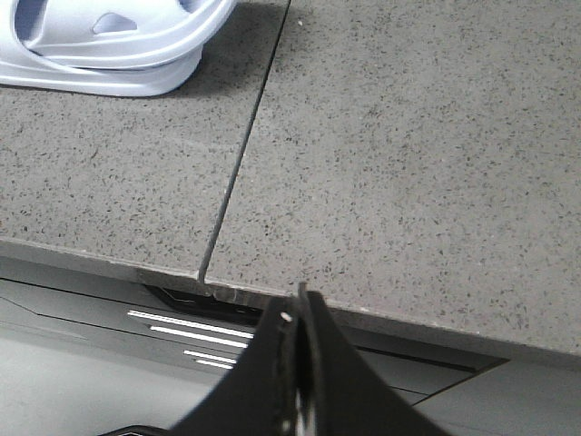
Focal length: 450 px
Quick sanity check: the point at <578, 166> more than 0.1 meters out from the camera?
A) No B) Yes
B
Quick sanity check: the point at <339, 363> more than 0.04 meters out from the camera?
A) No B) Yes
B
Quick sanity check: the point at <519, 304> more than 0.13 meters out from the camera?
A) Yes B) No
A
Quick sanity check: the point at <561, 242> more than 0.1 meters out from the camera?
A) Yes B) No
A
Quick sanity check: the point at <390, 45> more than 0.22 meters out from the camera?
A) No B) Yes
B
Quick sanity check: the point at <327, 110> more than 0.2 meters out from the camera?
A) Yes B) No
A
